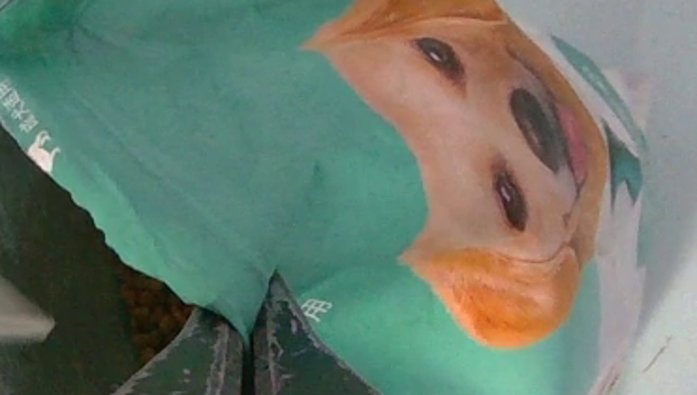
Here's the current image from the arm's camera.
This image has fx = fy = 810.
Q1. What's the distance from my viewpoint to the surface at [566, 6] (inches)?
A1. Depth: 19.2 in.

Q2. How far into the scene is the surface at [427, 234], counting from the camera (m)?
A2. About 0.169 m.

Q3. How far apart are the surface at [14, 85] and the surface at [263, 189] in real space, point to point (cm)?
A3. I get 4.7 cm.

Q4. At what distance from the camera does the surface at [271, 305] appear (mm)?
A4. 122 mm from the camera.

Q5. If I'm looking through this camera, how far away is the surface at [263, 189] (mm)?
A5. Close to 143 mm.

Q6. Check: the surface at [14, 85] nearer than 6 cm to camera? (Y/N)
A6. N.

